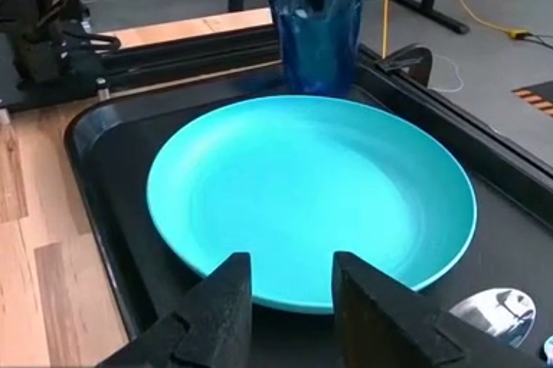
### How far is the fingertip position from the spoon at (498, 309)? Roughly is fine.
I estimate 24 cm.

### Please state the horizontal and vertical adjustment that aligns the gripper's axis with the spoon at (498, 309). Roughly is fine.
The in-plane displacement from the gripper axis to the spoon at (498, 309) amounts to 14 cm to the right and 12 cm down.

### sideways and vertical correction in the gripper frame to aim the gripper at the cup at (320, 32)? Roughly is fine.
The alignment correction needed for the cup at (320, 32) in the gripper's frame is 6 cm to the right and 4 cm up.

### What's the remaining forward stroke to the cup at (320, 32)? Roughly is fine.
39 cm from the fingertips.

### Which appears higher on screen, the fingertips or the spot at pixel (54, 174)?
In the image, the spot at pixel (54, 174) appears higher than the fingertips.

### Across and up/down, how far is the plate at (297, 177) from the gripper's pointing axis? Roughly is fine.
The gripper should go 3 cm to the right and 8 cm down.

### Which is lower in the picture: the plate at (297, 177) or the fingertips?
The fingertips are lower in the picture.

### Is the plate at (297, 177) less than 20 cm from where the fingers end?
no

